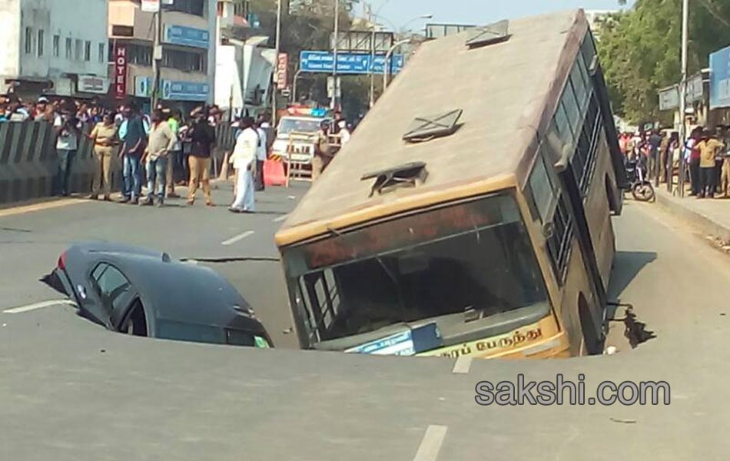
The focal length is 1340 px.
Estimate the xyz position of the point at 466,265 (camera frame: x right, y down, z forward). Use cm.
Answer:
(81, 28, 1067)

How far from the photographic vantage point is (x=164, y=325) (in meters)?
11.4

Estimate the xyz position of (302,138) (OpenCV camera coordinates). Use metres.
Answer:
(-2.03, -2.97, 43.34)

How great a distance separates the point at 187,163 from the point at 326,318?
65.5 ft

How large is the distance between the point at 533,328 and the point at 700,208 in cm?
2130

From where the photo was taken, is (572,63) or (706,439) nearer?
(706,439)

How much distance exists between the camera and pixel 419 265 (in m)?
10.7

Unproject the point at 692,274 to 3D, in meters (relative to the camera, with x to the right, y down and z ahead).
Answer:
(4.46, 0.60, 18.23)

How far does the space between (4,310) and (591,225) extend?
21.1 ft

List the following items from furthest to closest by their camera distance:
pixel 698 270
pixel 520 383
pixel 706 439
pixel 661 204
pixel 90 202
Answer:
pixel 661 204 > pixel 90 202 > pixel 698 270 > pixel 520 383 > pixel 706 439

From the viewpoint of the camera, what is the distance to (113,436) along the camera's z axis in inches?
299

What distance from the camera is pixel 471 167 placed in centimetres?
1108

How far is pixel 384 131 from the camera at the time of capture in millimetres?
13992

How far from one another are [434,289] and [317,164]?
24.8 meters

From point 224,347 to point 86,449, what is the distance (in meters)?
3.75

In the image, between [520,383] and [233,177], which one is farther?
[233,177]

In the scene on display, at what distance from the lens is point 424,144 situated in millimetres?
12641

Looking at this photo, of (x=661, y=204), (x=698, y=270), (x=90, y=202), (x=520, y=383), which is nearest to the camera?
(x=520, y=383)

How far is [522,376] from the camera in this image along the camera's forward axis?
9922 millimetres

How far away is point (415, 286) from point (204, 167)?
17.0 m

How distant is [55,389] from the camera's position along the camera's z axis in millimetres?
8867

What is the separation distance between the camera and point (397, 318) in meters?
11.0

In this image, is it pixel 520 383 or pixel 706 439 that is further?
pixel 520 383
